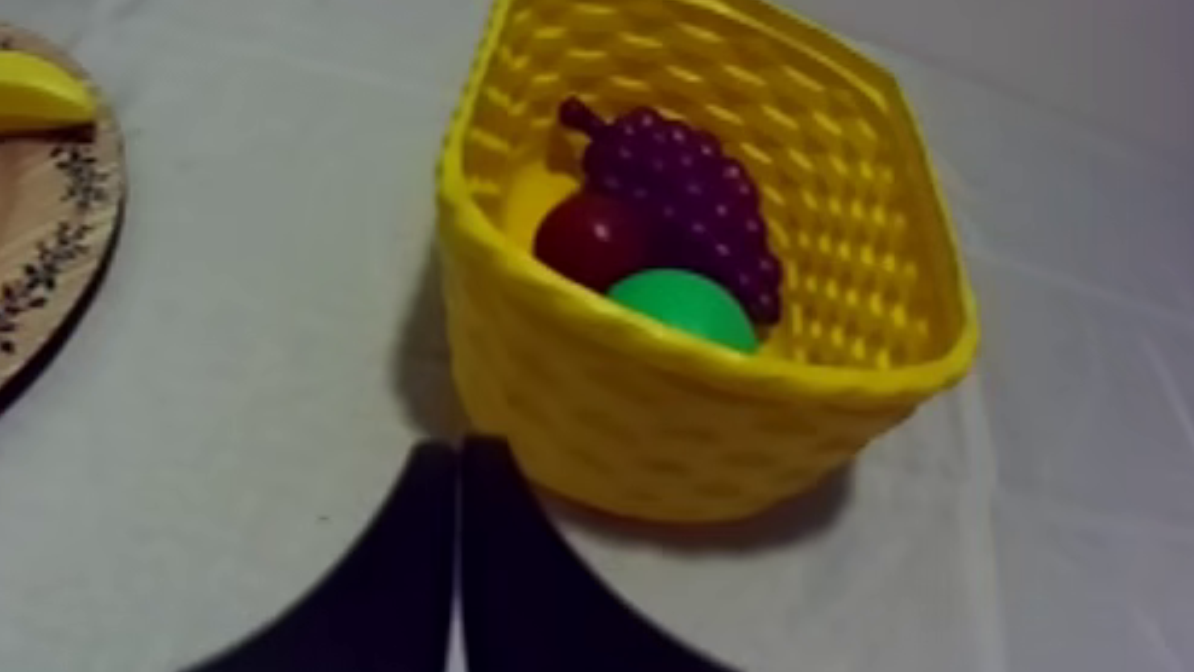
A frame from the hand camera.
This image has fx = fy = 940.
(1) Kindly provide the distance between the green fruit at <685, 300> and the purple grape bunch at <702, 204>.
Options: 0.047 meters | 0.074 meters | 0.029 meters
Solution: 0.074 meters
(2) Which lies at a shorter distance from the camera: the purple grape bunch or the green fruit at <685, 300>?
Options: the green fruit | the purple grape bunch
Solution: the green fruit
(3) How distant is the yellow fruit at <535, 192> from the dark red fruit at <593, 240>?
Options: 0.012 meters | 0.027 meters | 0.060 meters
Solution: 0.060 meters
